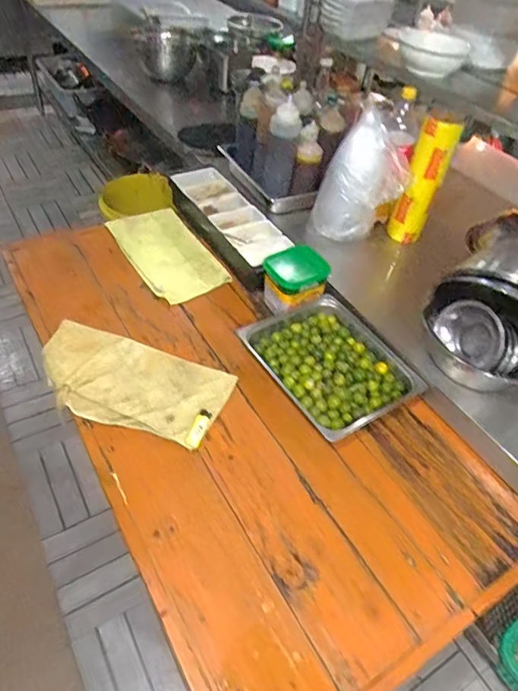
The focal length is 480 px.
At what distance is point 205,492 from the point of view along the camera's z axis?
32.81 inches

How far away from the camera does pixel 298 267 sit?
3.602ft

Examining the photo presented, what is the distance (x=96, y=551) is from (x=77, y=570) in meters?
0.070

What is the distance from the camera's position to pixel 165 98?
90.40 inches

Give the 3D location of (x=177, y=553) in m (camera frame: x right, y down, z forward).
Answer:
(-0.128, 0.327, 0.762)

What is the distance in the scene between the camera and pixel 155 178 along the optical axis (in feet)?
5.874

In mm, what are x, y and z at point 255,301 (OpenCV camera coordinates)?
(-8, -107, 1187)

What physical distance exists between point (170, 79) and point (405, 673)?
2.399 metres

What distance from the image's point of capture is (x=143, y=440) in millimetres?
895

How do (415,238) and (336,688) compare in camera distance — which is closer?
(336,688)

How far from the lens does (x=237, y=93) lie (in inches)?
70.47

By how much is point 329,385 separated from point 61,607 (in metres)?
1.050

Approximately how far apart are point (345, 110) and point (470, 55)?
436mm

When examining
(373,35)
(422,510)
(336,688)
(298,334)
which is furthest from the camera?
(373,35)

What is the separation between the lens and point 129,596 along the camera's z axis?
138.4cm

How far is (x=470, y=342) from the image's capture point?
3.199ft

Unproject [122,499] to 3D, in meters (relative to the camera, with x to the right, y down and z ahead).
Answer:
(-0.231, 0.261, 0.820)

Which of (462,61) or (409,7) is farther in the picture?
(409,7)

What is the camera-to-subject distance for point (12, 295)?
2182 mm

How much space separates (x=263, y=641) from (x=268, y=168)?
1.187 meters

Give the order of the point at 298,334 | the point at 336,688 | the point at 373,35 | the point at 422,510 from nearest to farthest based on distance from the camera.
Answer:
the point at 336,688 < the point at 422,510 < the point at 298,334 < the point at 373,35

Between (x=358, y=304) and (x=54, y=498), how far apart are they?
1.187m

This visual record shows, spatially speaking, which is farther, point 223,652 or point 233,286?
point 233,286
